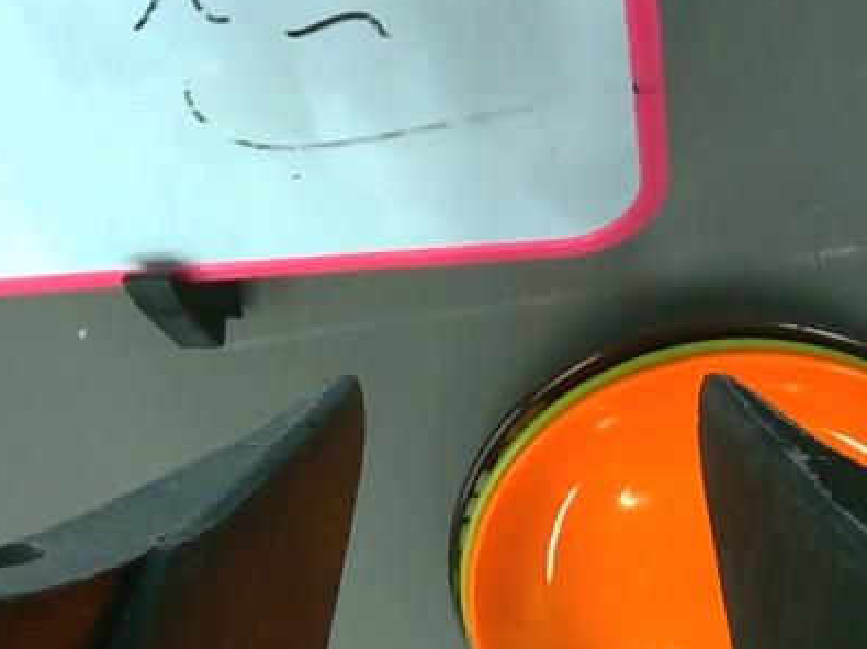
Q1. Pulling the orange plate near <587, 575> toward the side edge of the photo it's farthest from: right or left?
(A) left
(B) right
A1. (A) left

Q2. Would the whiteboard near <222, 7> be cut away before the middle if you cropped the photo bit by bit from its right side?
(A) no
(B) yes
A2. (A) no

